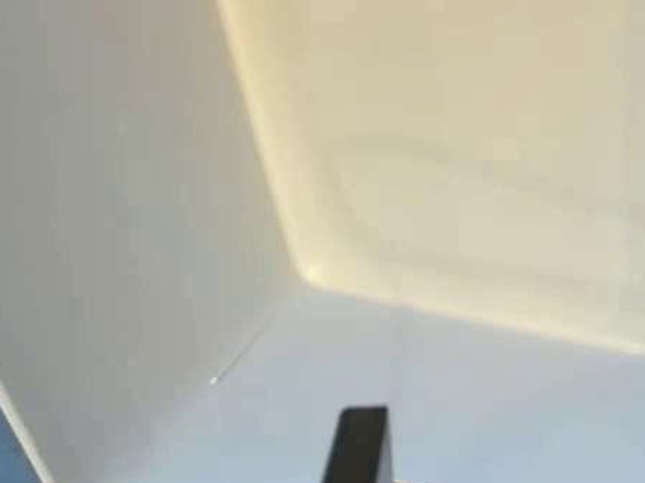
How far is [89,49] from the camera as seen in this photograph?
1.230ft

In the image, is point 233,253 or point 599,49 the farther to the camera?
point 233,253

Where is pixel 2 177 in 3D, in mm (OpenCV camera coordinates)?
(-100, -19, 358)

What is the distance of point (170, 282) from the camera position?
43.3 centimetres

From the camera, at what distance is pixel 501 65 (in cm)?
37.2

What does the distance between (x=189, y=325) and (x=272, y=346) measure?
0.147 feet

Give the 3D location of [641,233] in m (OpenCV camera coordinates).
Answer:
(0.120, -0.004, 0.385)

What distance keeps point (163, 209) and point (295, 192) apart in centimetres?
6.3

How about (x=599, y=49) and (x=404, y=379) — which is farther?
(x=404, y=379)

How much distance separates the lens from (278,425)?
442mm

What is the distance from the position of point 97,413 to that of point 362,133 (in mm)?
150

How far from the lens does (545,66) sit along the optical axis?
0.36m

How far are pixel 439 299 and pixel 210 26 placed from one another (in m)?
0.14

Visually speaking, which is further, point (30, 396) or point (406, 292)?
point (406, 292)

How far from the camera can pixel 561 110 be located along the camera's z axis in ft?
1.22

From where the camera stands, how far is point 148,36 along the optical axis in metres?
0.39

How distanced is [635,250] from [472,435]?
3.92 inches

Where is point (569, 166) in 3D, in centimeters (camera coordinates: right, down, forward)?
(9.1, -2.8, 38.3)

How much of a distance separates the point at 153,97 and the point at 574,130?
0.503 ft

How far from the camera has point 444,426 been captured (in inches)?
16.69

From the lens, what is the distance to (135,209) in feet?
1.33
